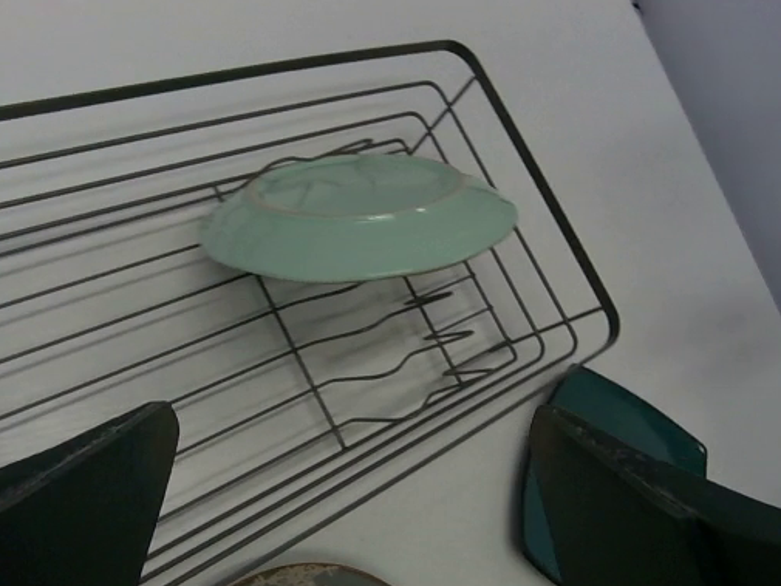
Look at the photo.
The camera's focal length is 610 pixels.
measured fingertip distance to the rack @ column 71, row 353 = 286mm
